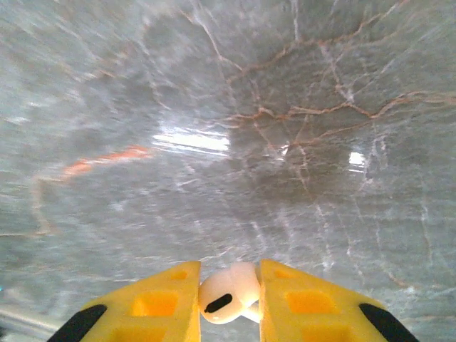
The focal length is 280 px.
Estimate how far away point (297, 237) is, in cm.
11.6
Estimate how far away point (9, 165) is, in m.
0.140
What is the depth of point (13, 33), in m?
0.097
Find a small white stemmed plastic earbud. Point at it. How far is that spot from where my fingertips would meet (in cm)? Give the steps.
Where the fingertips would meet: pixel (231, 273), depth: about 9.3 cm
Small white stemmed plastic earbud: pixel (229, 295), depth: about 8.7 cm
Ahead = object depth - fingertip depth = 8.7 - 9.3 = -0.6 cm
Right of the fingertips: about -0.1 cm
Down from the fingertips: about 0.5 cm
Distance = sqrt(ahead^2 + right^2 + down^2) = sqrt((-0.6)^2 + (-0.1)^2 + 0.5^2) = 0.8 cm
